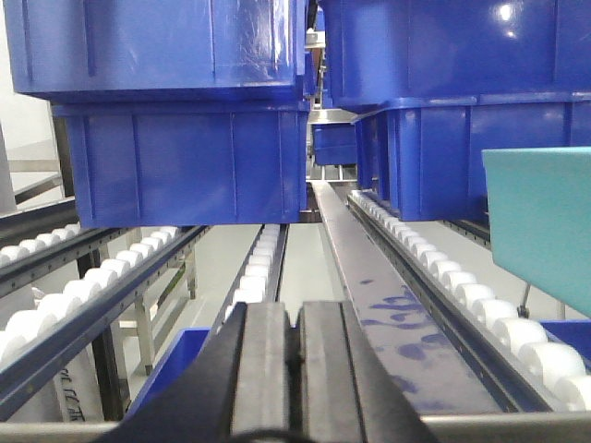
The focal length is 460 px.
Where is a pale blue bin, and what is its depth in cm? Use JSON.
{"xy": [538, 186], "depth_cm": 35.4}
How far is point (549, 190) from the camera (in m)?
0.341
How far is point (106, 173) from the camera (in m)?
0.638
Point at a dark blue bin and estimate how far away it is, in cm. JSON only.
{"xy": [157, 163], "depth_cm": 63.3}
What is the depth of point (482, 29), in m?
0.665
